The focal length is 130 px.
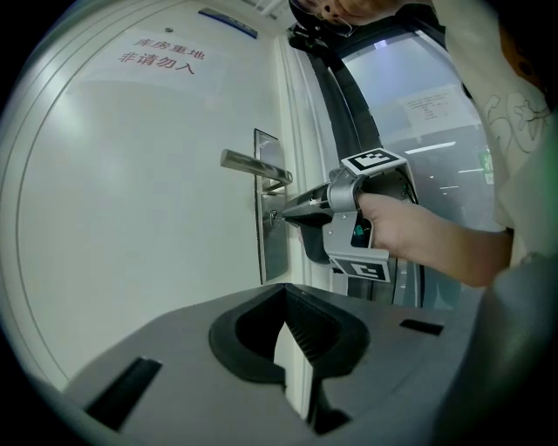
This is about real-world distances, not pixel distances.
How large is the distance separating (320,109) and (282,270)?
2.085 feet

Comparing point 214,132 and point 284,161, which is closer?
point 214,132

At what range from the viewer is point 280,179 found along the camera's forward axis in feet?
0.728

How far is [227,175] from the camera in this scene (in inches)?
8.37

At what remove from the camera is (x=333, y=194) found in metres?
0.141

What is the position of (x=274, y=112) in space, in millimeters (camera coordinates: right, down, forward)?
(-18, -299, 298)

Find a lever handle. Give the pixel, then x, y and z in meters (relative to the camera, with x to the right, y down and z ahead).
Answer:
[248,165], at (-0.044, -0.079, 0.170)

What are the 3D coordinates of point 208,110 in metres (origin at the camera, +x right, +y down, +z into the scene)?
(-0.136, -0.213, 0.185)

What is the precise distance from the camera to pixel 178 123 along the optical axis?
152mm

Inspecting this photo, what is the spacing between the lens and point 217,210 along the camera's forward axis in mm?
198

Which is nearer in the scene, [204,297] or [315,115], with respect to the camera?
[204,297]

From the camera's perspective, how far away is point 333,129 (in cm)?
50.6

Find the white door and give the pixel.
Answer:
(131, 226)

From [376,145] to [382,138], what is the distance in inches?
2.02

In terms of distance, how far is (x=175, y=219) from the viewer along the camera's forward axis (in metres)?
0.155

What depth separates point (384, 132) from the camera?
444 mm

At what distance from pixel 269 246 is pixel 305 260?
0.092m

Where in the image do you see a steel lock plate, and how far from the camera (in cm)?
(271, 253), 25.7 cm

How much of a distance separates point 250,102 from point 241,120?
0.077 m

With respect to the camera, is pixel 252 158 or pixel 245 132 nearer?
pixel 252 158
